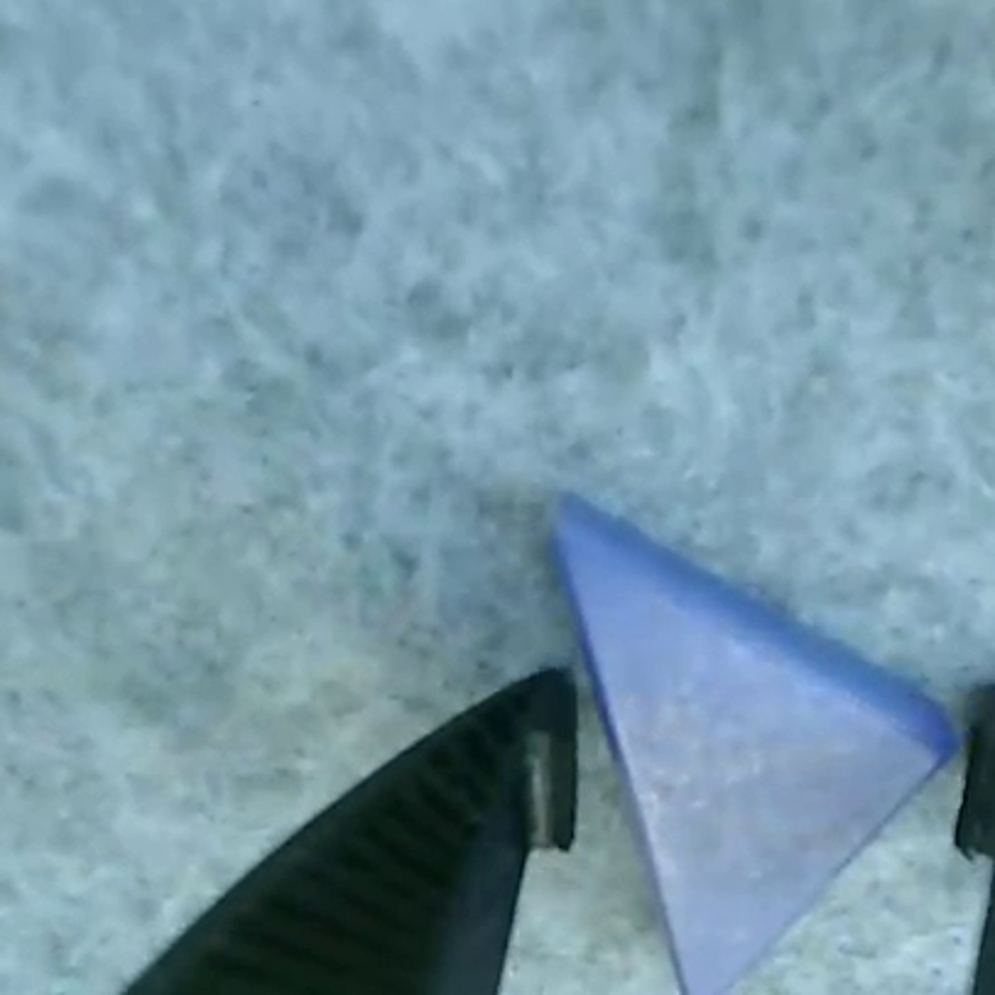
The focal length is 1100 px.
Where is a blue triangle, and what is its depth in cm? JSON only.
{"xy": [768, 751], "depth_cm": 10.9}
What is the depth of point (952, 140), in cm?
9.5
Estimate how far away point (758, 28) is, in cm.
9.2
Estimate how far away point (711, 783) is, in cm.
11.0
